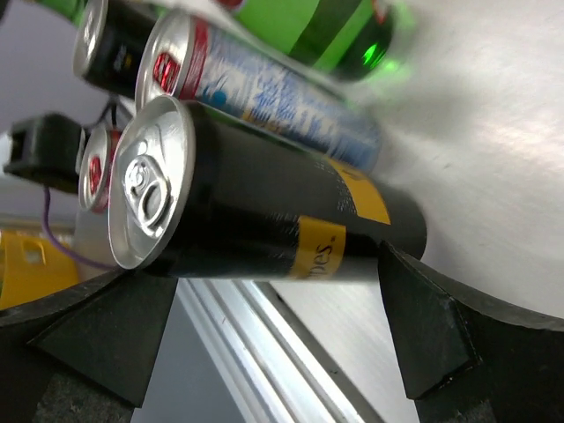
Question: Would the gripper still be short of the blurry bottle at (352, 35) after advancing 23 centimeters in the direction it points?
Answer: No.

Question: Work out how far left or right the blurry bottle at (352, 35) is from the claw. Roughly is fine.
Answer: 4 centimeters to the right.

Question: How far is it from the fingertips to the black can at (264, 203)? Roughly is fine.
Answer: ~5 centimeters.

